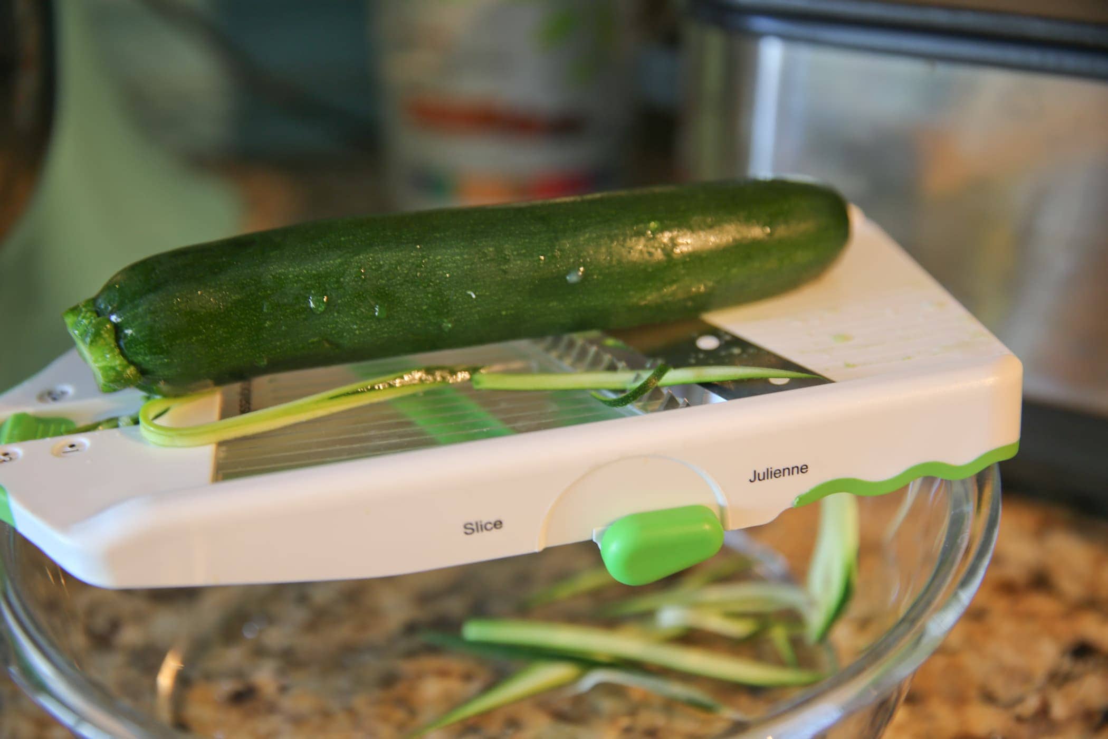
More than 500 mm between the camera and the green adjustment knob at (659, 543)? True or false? False.
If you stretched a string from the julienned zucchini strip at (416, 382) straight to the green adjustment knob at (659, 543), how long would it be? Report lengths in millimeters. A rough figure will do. 72 mm.
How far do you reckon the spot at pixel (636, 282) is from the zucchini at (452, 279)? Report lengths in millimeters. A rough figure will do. 47 mm.
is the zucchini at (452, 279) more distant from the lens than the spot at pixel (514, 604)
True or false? False.
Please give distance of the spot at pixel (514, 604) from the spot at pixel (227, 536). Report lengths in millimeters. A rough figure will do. 141 mm.
